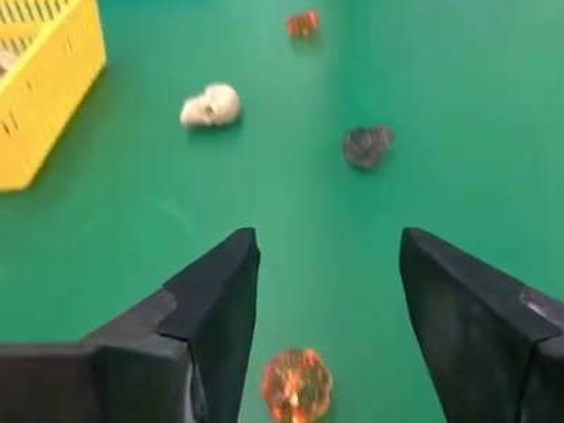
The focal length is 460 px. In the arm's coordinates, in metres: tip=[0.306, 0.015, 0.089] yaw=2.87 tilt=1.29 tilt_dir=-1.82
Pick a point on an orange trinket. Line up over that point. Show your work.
Orange trinket: at (294, 382)
Going straight down, the gripper lands at: (336, 413)
Offset right in the image: about -0.014 m
Offset up in the image: about 0.011 m
Image right, in the arm's axes = (cos(yaw), sin(yaw)) = (cos(2.87), sin(2.87)) = (-0.963, 0.268)
Image up, in the arm's axes = (-sin(yaw), cos(yaw)) = (-0.268, -0.963)
Move = offset right * image right + offset up * image up = -0.014 * (-0.963, 0.268) + 0.011 * (-0.268, -0.963) = (0.011, -0.014) m
New position = tip + move = (0.306, 0.015) + (0.011, -0.014) = (0.317, 0.001) m
Distance to move = sqrt(0.011^2 + (-0.014)^2) = 0.018 m
Lined up already (within 0.02 m)? 0.018 < 0.02, so yes
